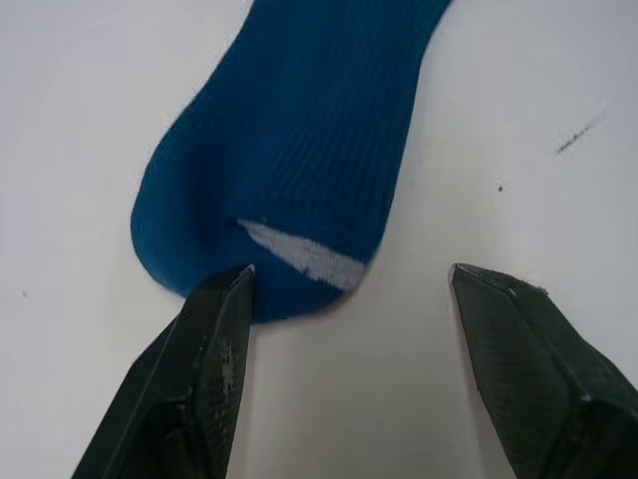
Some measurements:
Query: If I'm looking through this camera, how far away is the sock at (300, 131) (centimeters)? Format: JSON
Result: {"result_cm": 12.1}
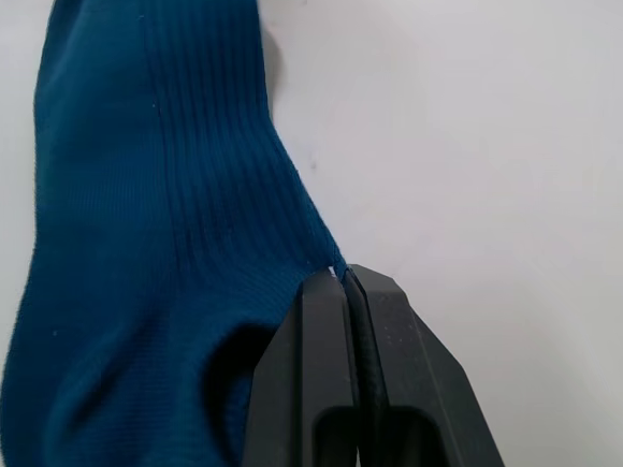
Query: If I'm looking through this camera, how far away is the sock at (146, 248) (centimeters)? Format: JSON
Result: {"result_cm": 10.6}
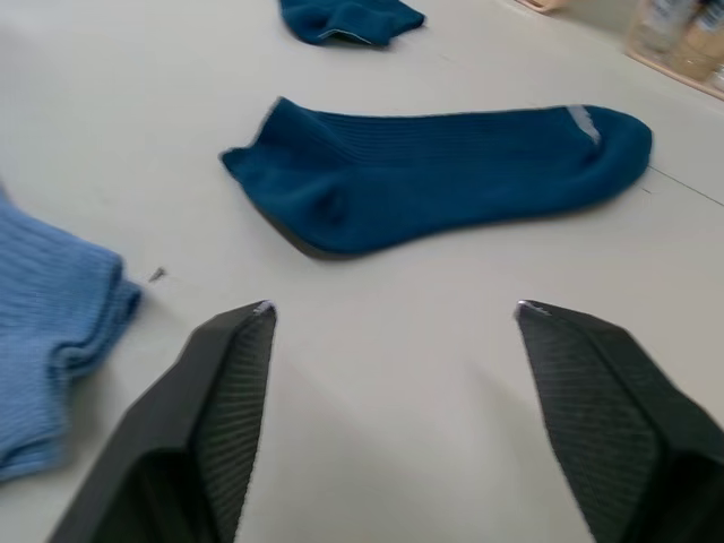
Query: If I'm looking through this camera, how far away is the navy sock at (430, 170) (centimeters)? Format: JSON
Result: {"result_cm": 20.5}
